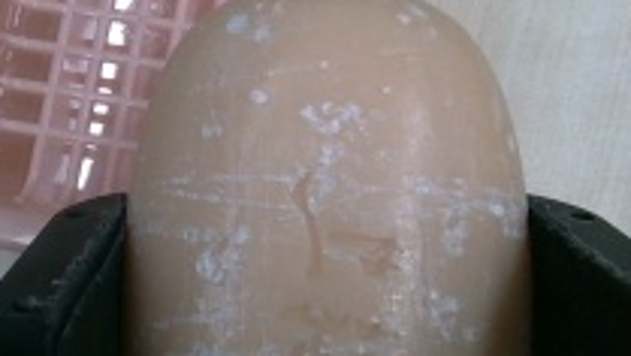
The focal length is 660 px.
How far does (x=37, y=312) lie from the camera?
0.06 m

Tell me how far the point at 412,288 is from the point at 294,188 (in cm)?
1.8

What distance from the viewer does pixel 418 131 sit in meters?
0.08

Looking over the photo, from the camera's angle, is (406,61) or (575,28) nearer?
(406,61)

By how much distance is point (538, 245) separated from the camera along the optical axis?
3.51 inches

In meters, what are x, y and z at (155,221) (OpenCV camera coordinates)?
(-0.020, 0.005, 0.080)

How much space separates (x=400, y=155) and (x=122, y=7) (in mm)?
106

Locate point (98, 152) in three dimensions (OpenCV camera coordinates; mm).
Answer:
(-52, -6, 152)

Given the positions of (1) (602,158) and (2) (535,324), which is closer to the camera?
(2) (535,324)

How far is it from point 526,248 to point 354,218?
27 mm

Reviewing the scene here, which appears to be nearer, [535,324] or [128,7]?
[535,324]

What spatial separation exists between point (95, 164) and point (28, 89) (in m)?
0.02

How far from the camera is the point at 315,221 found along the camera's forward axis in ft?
0.25

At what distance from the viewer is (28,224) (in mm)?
128

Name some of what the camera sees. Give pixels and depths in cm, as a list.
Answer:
- pink tray (76,31): 15.5 cm
- soap (327,291): 7.4 cm

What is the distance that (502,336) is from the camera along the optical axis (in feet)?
0.27

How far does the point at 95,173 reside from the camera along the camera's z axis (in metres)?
0.15

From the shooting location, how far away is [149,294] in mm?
79
